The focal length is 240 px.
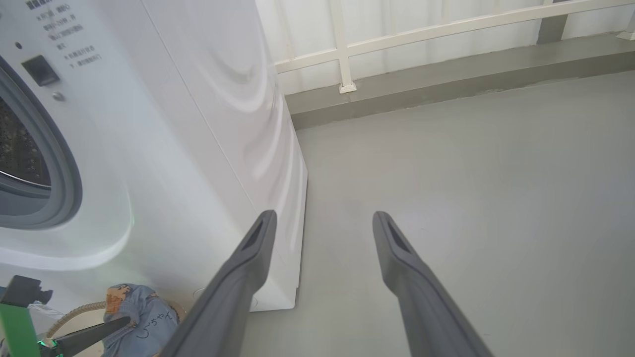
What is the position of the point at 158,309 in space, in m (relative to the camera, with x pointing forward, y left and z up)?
(0.351, 0.233, -0.163)

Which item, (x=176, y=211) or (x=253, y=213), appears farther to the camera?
(x=253, y=213)

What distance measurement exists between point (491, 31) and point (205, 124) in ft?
4.275

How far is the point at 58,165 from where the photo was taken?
0.262 meters

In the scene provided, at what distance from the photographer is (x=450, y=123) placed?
83.9 centimetres

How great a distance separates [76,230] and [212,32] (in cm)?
34.0

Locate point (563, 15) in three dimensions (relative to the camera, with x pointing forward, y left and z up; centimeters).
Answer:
(93.5, -103.7, 76.9)

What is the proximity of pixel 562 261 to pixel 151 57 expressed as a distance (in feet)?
2.183

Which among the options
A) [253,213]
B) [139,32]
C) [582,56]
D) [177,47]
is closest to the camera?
[139,32]

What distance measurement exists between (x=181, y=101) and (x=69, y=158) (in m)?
0.157

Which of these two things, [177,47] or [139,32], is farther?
[177,47]

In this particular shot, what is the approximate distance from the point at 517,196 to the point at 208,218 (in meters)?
0.647

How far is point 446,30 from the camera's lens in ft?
3.082

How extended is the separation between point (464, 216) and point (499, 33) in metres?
0.993

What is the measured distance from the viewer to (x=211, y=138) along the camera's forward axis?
271 millimetres

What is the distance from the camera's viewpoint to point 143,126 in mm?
211

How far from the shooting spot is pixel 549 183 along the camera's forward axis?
55.1cm

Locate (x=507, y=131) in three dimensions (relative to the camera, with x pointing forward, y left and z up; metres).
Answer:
(0.735, -0.594, 0.210)

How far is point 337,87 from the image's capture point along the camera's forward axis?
1129mm

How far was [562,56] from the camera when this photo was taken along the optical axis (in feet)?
2.849

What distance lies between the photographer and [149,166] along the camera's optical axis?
0.786ft

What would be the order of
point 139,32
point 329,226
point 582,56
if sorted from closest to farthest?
point 139,32, point 329,226, point 582,56

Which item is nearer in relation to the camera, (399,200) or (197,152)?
(197,152)
